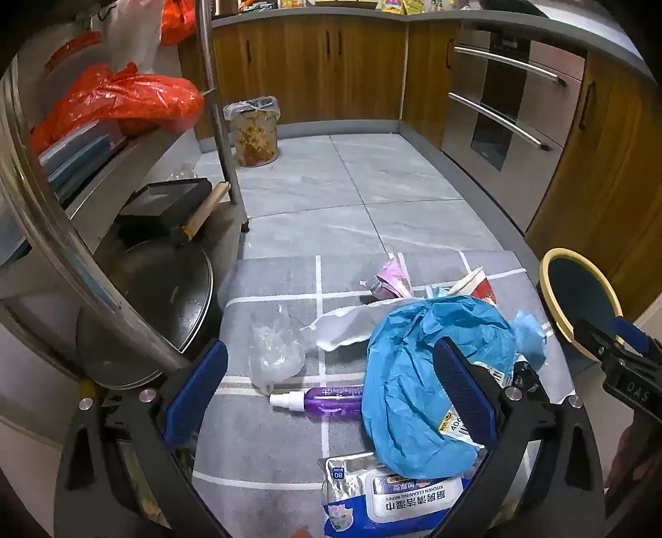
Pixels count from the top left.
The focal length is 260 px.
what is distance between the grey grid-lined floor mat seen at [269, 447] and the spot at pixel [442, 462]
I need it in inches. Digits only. 6.9
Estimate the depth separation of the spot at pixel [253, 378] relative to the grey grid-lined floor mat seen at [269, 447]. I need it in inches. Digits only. 1.9
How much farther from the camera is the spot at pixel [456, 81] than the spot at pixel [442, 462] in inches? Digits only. 22.0
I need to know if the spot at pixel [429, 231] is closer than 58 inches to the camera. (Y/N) Y.
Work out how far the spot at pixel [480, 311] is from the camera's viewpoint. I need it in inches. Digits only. 8.5
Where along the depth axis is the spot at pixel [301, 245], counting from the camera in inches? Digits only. 29.7
